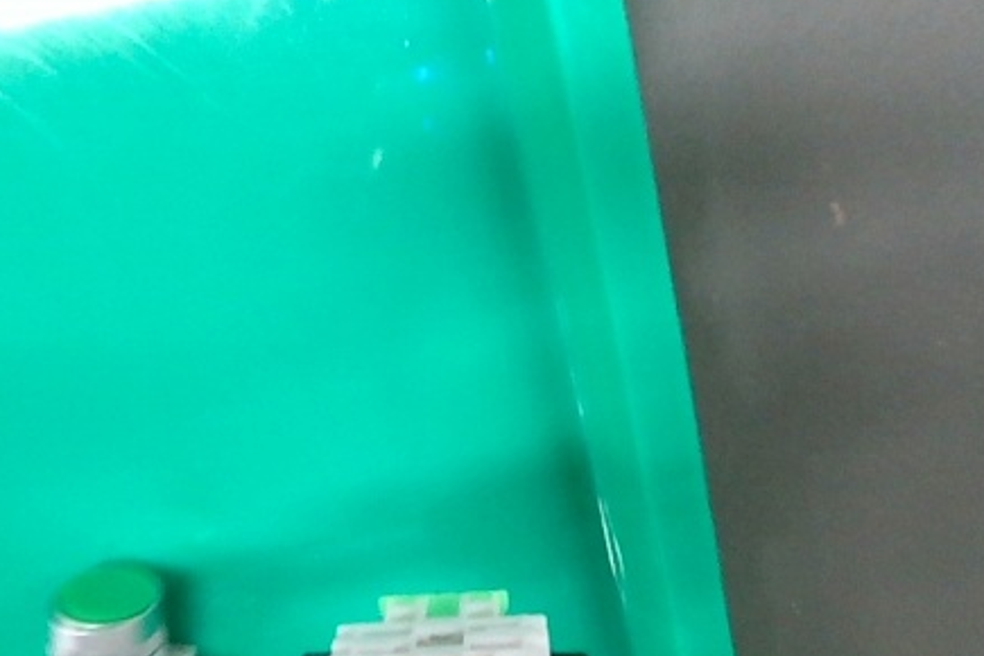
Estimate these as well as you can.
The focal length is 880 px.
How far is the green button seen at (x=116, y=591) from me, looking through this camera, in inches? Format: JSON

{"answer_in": 9}

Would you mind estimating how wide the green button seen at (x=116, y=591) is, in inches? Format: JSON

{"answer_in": 1}

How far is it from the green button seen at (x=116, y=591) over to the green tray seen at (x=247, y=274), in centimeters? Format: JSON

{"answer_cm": 9}

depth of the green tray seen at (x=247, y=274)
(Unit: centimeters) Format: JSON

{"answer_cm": 21}

